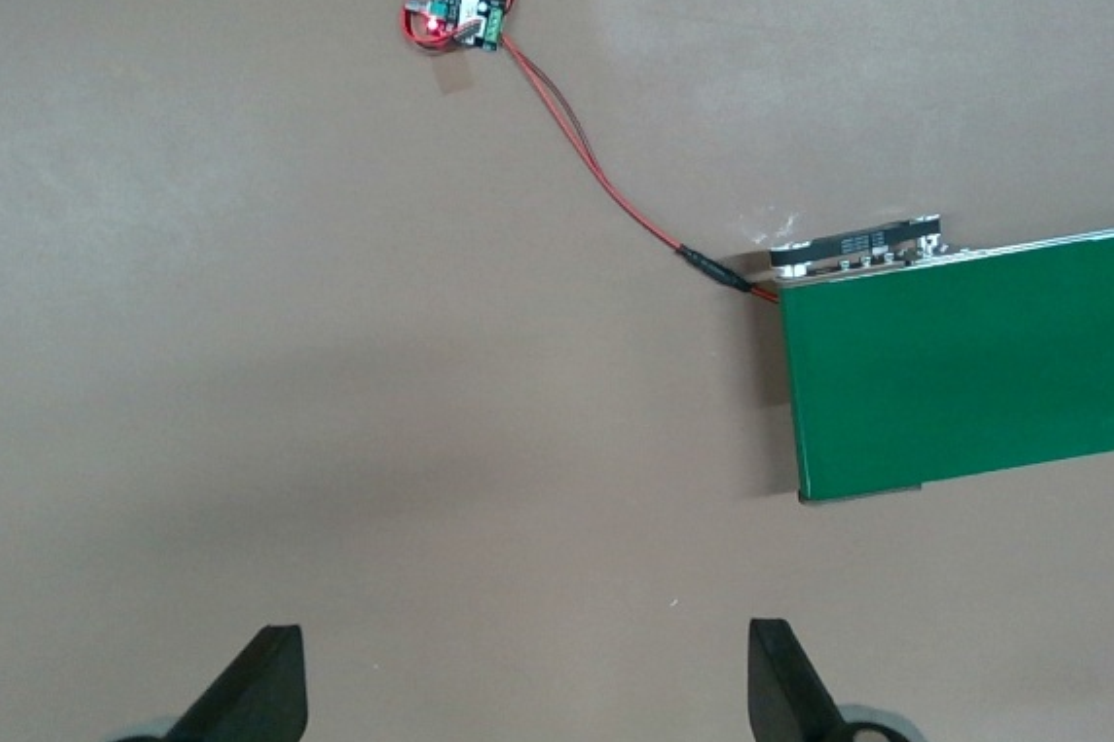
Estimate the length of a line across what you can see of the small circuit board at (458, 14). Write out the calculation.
True size ≈ 5.2 cm
Endpoints: (427, 6), (502, 26)
Size in pixels = √((502 - 427)² + (26 - 6)²) = 78 px
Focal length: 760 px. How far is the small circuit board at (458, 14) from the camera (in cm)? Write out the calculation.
Distance from the camera = focal length × true size / size in pixels = 760 × 5.2 / 78 = 50.7 cm
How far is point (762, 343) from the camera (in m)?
0.562
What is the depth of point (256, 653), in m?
0.136
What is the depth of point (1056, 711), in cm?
63.4
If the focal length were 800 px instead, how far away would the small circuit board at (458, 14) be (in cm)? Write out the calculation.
Distance from the camera = focal length × true size / size in pixels = 800 × 5.2 / 78 = 53.3 cm
